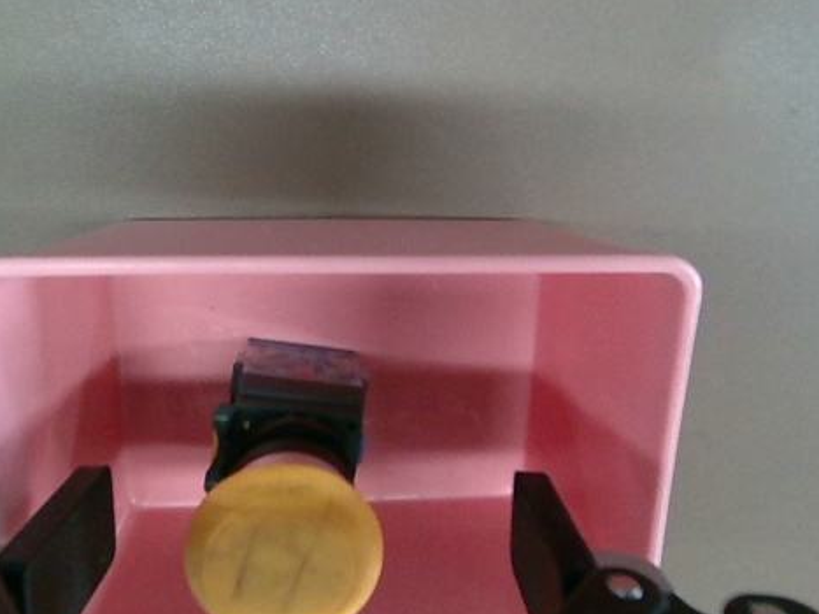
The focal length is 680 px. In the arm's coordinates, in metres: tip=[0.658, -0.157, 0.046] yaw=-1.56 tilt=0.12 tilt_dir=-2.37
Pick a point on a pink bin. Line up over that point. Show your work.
Pink bin: at (327, 267)
Where the gripper would land: (319, 488)
Error right in the picture ≈ 0.003 m
Error up in the picture ≈ 0.060 m
Picture right, in the arm's axes = (cos(yaw), sin(yaw)) = (cos(-1.56), sin(-1.56)) = (0.011, -1.000)
Picture up, in the arm's axes = (-sin(yaw), cos(yaw)) = (1.000, 0.011)
Move = error right × picture right + error up × picture up = 0.003 × (0.011, -1.000) + 0.060 × (1.000, 0.011) = (0.060, -0.002) m
Goal = tip + move = (0.658, -0.157) + (0.060, -0.002) = (0.718, -0.159) m
Distance to move = √(0.060² + (-0.002)²) = 0.060 m
Lined up before moving (within 0.02 m)? 0.060 ≥ 0.02, so no
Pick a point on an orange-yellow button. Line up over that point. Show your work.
Orange-yellow button: at (283, 558)
Where the gripper would land: (319, 488)
Error right in the picture ≈ -0.008 m
Error up in the picture ≈ 0.006 m (measured in the arm's xy plane; from this camera angle, the point appears below the landing spot)
Picture right, in the arm's axes = (cos(yaw), sin(yaw)) = (cos(-1.56), sin(-1.56)) = (0.011, -1.000)
Picture up, in the arm's axes = (-sin(yaw), cos(yaw)) = (1.000, 0.011)
Move = error right × picture right + error up × picture up = -0.008 × (0.011, -1.000) + 0.006 × (1.000, 0.011) = (0.006, 0.008) m
Goal = tip + move = (0.658, -0.157) + (0.006, 0.008) = (0.664, -0.149) m
Distance to move = √(0.006² + 0.008²) = 0.010 m
Lined up before moving (within 0.02 m)? 0.010 < 0.02, so yes
